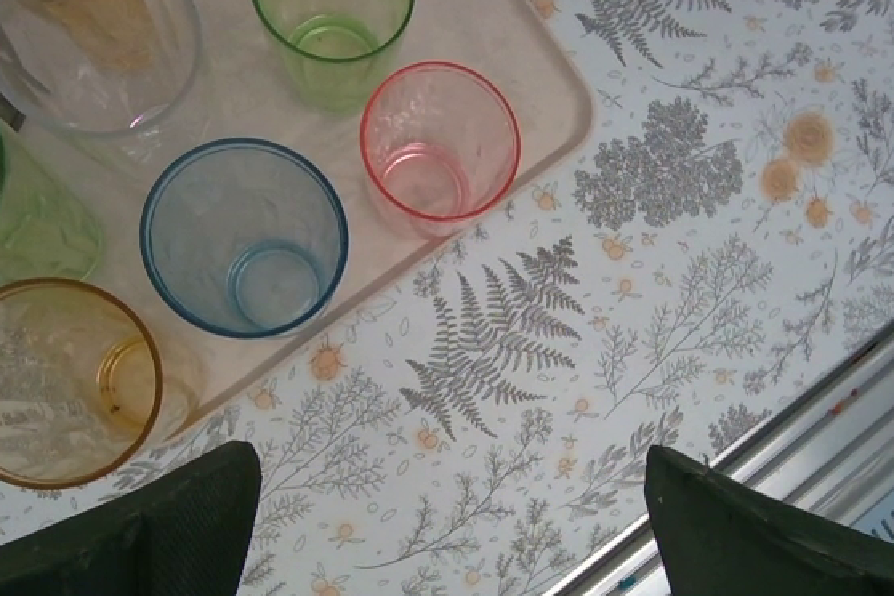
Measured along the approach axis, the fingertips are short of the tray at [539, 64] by 356 mm.
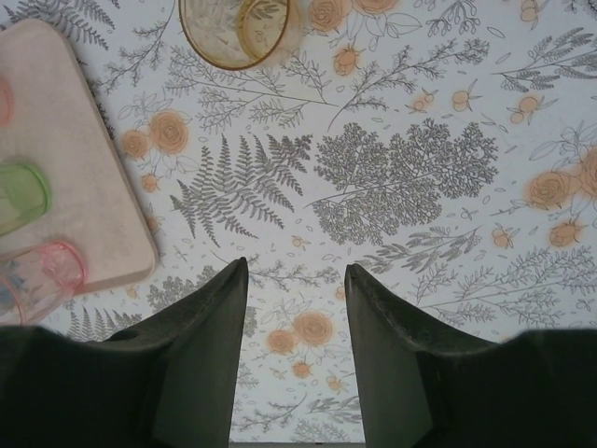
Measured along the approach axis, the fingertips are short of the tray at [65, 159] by 212 mm.
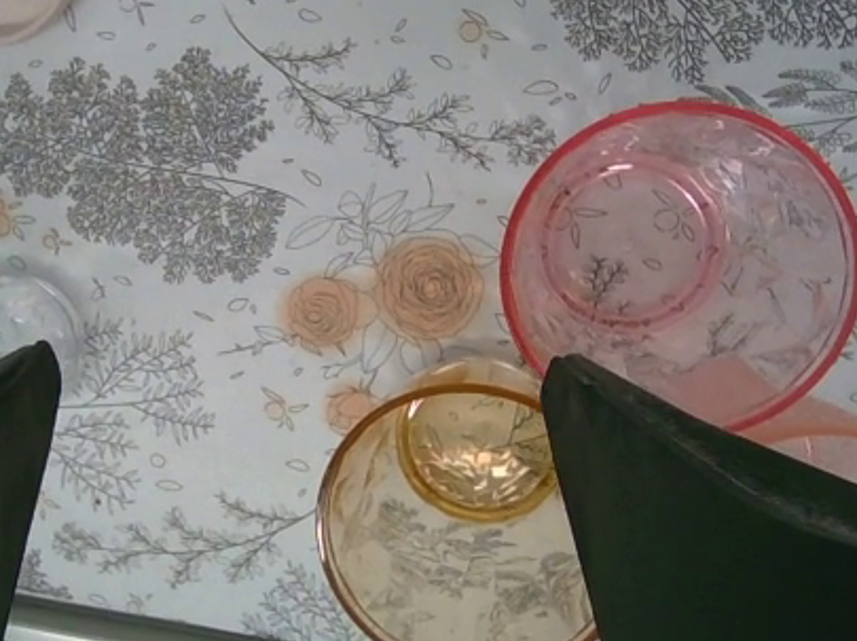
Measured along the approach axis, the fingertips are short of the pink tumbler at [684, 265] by 102 mm.
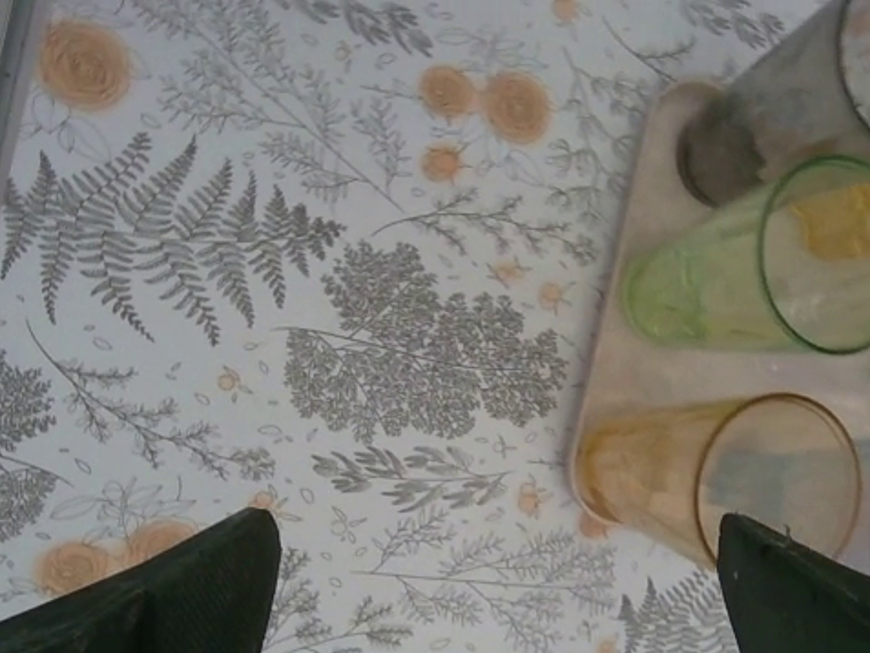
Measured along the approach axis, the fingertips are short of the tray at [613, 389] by 212 mm.
